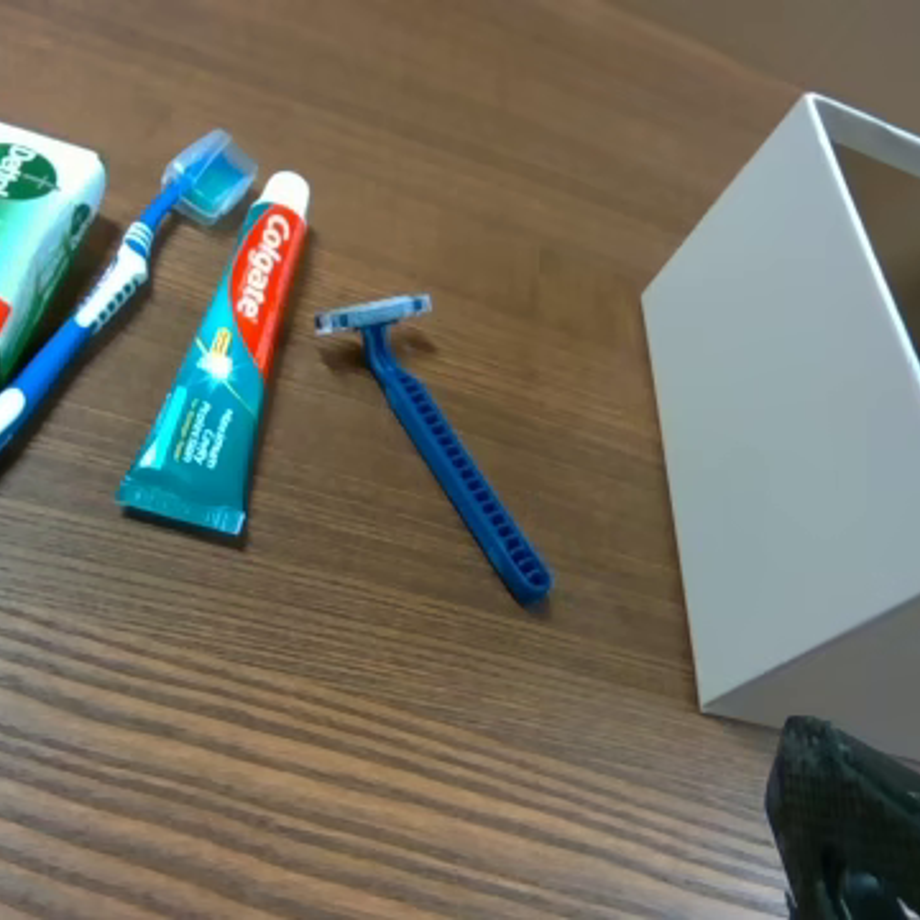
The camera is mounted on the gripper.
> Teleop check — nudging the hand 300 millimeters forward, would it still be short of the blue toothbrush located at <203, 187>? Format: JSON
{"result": false}
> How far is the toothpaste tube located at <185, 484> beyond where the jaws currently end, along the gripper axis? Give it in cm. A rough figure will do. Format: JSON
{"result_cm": 13}
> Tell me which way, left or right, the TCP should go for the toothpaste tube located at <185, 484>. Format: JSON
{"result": "left"}
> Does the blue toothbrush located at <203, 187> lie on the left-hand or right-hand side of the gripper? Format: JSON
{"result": "left"}
